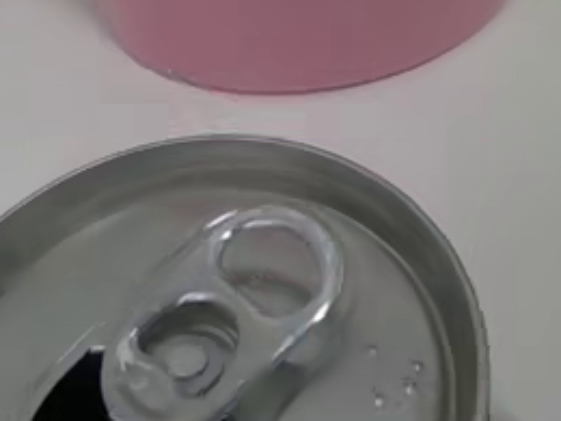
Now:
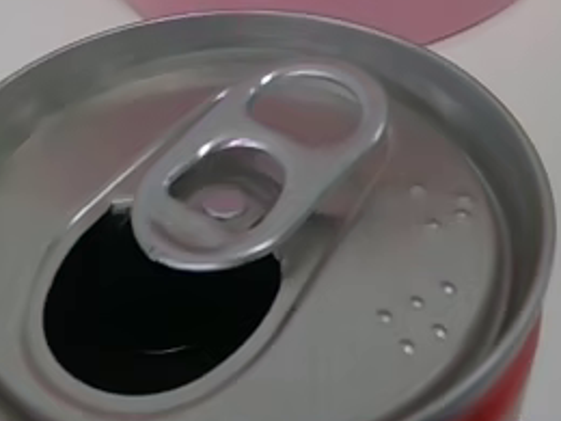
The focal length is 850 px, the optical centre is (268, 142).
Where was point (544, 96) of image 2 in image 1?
[492, 126]
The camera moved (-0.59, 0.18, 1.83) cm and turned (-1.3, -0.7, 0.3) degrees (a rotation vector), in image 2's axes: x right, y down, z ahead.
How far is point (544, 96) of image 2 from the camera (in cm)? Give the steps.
In image 1: (492, 126)
Lens distortion: small
Corrected for the turn = (492, 126) rotated by (1.3, 0.7, -0.3) degrees = (503, 105)
Shift in x = 503 − 544 = -41 px
Pixels from centre = 503 − 268 = 235 px
Depth = (focal length × move right − pixels from centre × move ahead) ÷ shift = (850 × (-0.59) − 235 × 1.83) ÷ (-41) = (-501.5 − 430.05) ÷ (-41) = -931.55 ÷ (-41) = 22.7 cm
